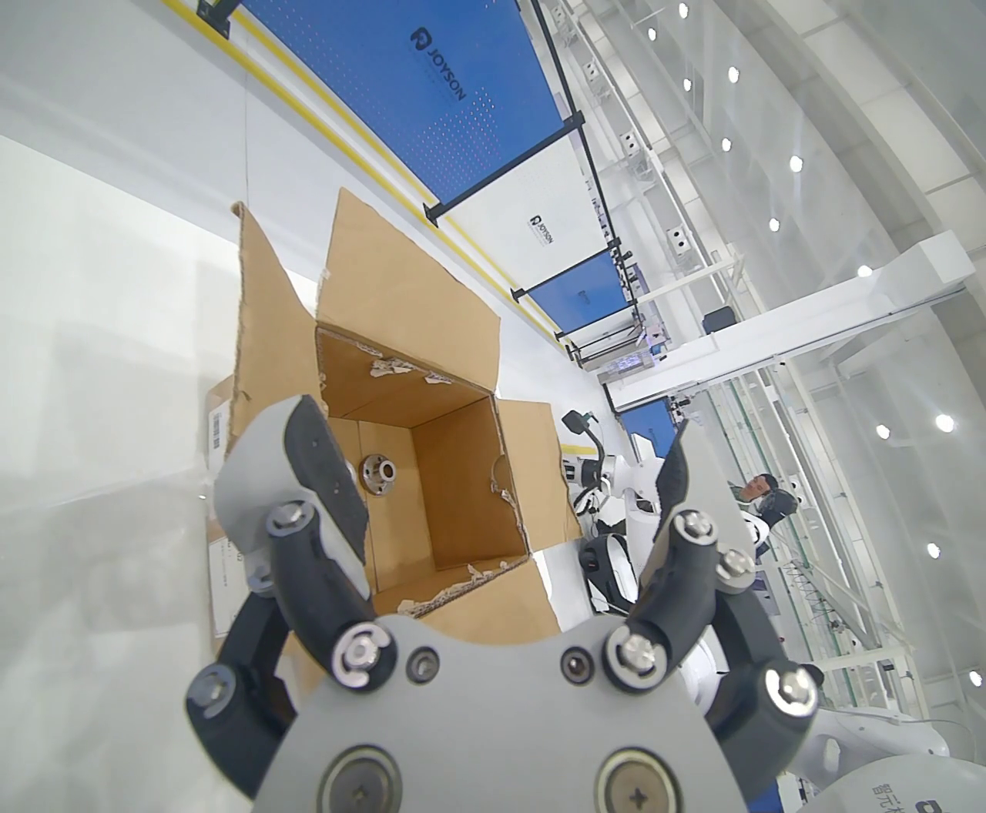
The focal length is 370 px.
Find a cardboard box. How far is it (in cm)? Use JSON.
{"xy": [398, 348], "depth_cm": 37.0}
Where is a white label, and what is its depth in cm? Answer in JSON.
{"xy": [213, 424], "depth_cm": 34.2}
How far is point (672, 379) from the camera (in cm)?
615.1
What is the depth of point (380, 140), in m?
2.01
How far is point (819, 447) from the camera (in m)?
6.36
